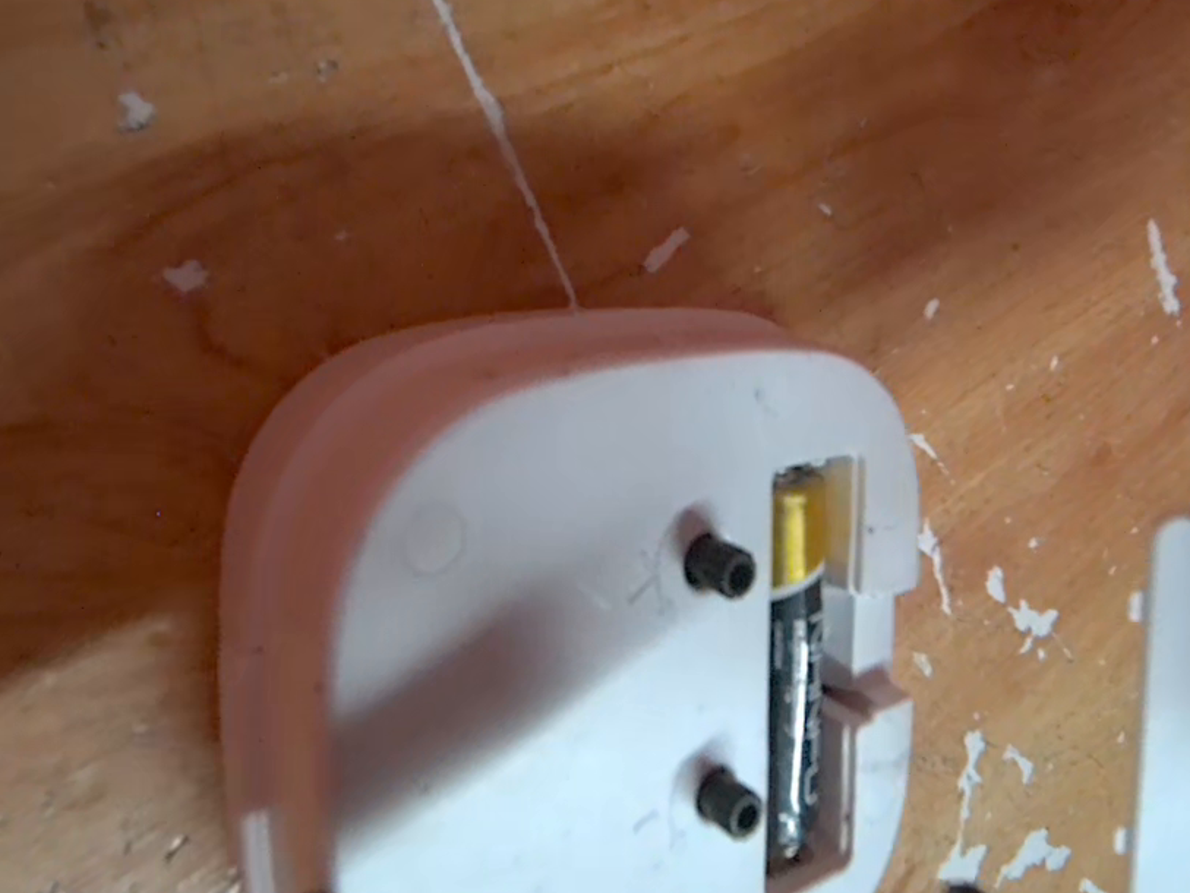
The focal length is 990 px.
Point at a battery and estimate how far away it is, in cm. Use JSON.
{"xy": [794, 494], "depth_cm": 12.7}
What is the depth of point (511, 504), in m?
0.103
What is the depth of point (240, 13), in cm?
11.6
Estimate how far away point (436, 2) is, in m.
0.130
